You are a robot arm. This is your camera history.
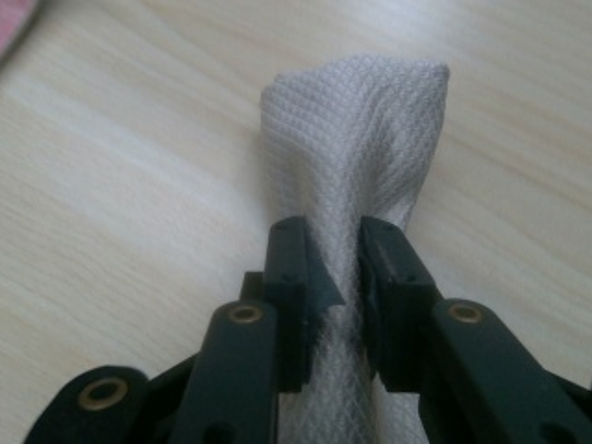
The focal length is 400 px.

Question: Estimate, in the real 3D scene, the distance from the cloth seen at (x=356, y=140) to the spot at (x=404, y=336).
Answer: ~45 millimeters

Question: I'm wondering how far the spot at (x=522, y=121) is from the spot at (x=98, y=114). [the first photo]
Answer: ~160 millimeters

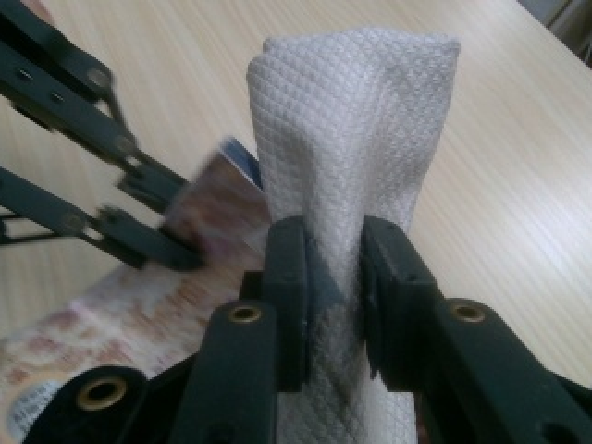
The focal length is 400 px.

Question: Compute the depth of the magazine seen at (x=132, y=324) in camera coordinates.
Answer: ~176 millimeters

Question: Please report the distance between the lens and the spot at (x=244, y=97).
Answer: ~279 millimeters

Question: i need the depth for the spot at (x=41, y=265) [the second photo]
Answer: ~191 millimeters

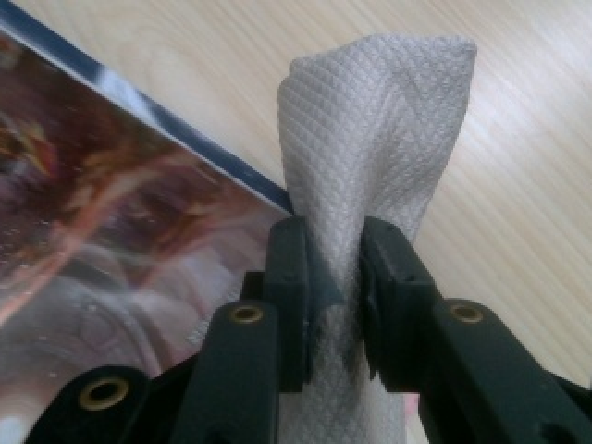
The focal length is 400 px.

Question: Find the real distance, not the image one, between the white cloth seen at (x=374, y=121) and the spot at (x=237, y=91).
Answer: ~116 millimeters

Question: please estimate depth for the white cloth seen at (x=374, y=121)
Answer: ~92 millimeters

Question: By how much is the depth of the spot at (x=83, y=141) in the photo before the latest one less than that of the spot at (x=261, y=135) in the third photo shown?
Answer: 49 millimeters

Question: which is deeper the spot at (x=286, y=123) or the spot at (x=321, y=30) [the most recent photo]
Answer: the spot at (x=321, y=30)

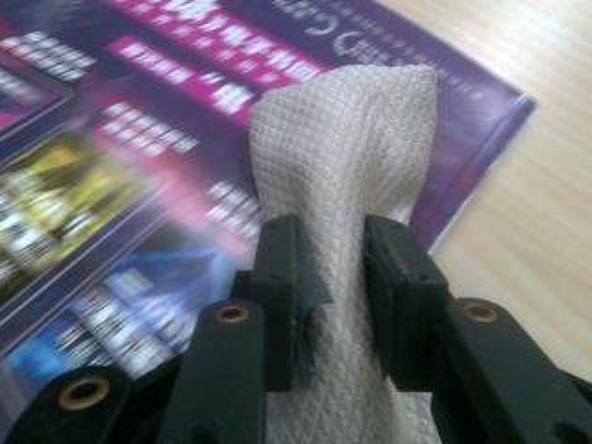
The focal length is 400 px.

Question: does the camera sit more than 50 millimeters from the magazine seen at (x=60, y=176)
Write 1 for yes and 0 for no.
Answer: 1

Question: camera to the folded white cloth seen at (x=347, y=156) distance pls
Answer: ~85 millimeters

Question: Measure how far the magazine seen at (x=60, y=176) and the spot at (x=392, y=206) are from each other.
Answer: ~97 millimeters

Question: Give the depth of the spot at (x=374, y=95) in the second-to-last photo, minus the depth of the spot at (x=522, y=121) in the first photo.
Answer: -69 millimeters

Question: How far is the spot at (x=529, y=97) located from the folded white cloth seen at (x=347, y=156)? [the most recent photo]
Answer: ~130 millimeters

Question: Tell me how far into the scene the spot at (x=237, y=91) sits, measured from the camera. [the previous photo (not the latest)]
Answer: ~191 millimeters

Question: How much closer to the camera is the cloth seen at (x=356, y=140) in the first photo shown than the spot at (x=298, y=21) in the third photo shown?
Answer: 126 millimeters

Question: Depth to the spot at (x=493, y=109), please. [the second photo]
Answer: ~341 millimeters

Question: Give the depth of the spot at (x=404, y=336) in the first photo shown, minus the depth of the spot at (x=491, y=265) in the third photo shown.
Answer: -116 millimeters

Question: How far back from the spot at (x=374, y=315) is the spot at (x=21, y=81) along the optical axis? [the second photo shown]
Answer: ~41 millimeters

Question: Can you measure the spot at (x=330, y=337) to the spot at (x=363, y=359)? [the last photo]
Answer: ~7 millimeters

